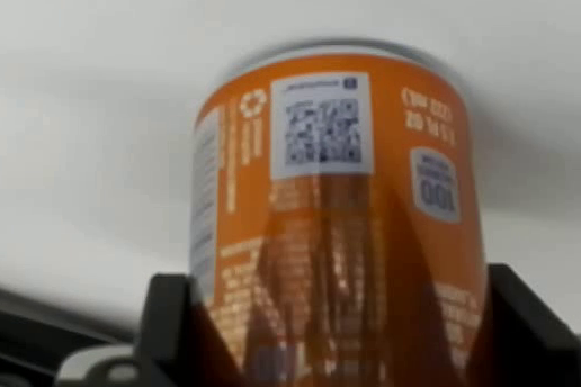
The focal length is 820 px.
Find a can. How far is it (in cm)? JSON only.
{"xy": [336, 237], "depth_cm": 13.7}
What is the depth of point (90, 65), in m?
0.181
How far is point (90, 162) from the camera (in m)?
0.219
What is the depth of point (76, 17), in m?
0.167
